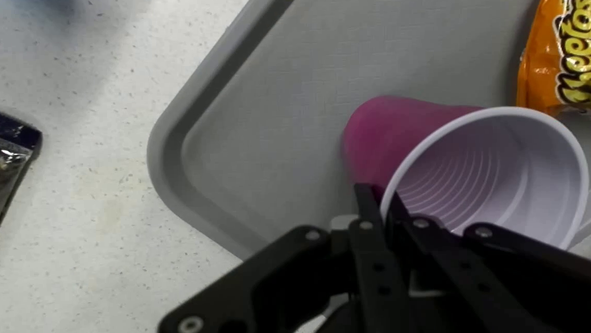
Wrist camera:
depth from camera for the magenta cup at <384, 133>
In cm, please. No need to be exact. 18cm, roughly.
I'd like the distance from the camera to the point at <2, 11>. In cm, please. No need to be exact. The camera is 25cm from the point at <2, 11>.
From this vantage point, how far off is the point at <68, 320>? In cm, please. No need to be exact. Roughly 36cm.
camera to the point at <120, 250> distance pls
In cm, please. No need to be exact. Estimated at 33cm.
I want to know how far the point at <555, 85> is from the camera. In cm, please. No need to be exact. Approximately 22cm.
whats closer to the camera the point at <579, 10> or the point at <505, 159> The point at <505, 159>, by the look of it.
